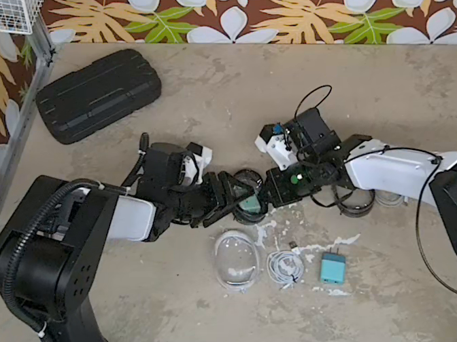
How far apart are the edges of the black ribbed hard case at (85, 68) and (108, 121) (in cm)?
14.2
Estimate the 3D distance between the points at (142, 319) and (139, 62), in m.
0.542
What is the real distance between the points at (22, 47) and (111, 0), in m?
0.247
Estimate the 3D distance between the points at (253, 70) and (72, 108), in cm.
41.7
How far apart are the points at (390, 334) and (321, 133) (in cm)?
35.6
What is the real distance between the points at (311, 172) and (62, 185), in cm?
37.7
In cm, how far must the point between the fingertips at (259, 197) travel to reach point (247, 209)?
4.2
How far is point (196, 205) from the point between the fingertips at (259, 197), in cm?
15.3
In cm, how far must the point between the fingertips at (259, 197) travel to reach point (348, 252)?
19.3
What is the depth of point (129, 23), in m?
1.222
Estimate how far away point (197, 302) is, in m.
0.856
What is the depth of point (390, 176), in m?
0.647
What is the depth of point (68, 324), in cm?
54.0
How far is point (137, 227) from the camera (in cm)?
70.7
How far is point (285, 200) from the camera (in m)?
0.864
